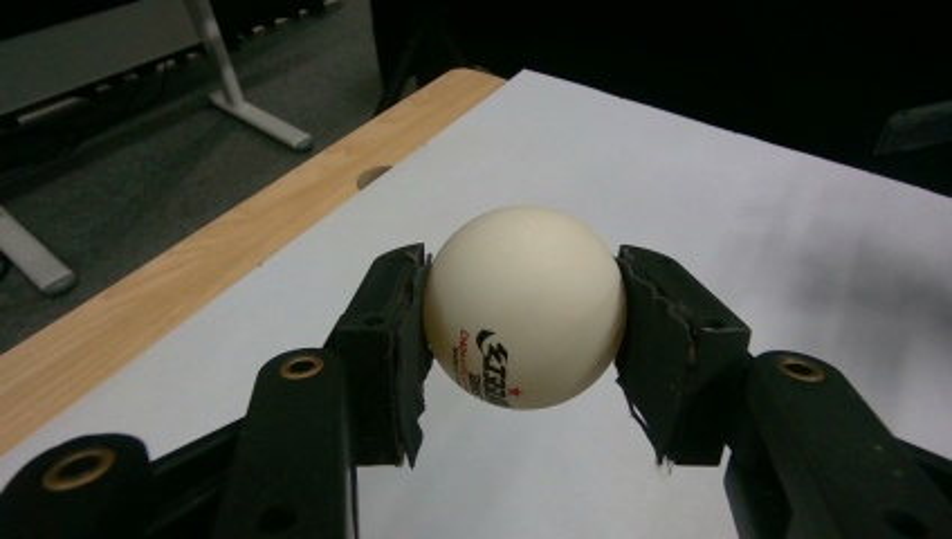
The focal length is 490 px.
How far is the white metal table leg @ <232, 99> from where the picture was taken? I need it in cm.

167 centimetres

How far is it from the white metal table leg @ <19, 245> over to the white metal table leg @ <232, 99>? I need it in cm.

75 centimetres

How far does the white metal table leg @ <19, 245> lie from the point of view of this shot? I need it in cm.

123 centimetres

